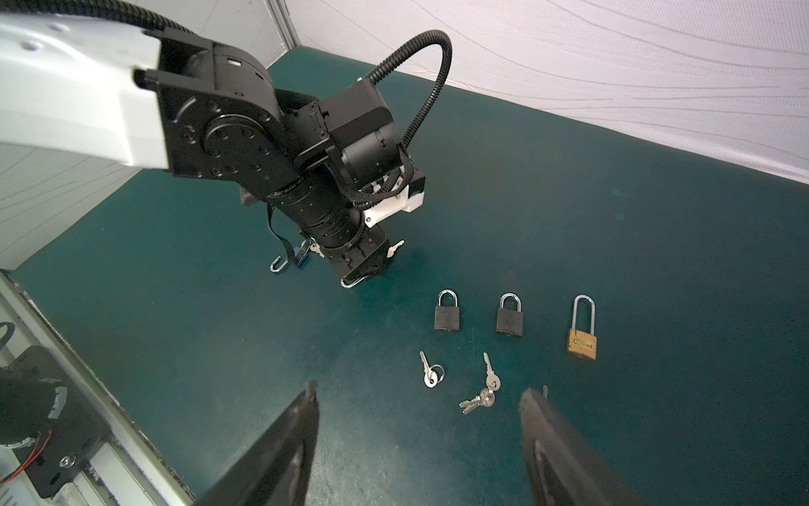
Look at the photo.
(1) Quick one: fingertip distance to the single ringed key at (429, 373)?
1) 7.2 centimeters
2) 13.6 centimeters
3) 3.8 centimeters
4) 26.0 centimeters
Solution: 4)
